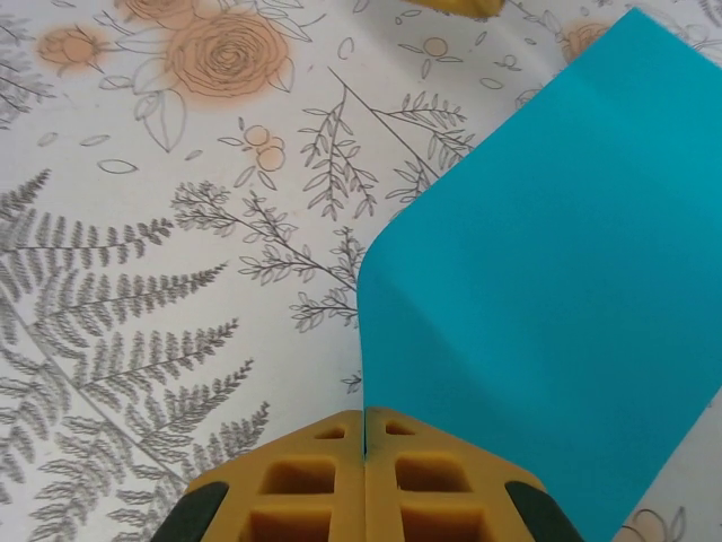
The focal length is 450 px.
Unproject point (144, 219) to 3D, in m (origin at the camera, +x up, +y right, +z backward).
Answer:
(0.016, -0.068, -0.139)

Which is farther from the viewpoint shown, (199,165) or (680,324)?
(199,165)

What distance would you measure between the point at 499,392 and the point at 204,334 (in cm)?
8.3

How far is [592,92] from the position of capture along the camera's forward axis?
15.2 cm

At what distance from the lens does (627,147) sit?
0.143 meters

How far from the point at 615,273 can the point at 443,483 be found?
0.290 feet

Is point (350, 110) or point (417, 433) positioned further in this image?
point (350, 110)

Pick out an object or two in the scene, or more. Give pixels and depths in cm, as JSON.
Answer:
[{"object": "sheet", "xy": [552, 248], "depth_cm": 13.1}]

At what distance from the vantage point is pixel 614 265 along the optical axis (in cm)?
12.9

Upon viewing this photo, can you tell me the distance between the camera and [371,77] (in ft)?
0.531

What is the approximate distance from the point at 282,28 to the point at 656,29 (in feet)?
0.452

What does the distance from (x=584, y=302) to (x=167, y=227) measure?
12.7cm

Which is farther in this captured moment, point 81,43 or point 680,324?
point 81,43

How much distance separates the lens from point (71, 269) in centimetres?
13.3

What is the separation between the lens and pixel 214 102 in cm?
15.5

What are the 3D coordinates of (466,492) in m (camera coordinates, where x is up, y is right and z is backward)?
(-0.031, 0.015, -0.062)

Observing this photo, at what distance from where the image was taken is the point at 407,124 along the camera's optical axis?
155mm

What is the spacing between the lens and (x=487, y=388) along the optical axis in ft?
0.383
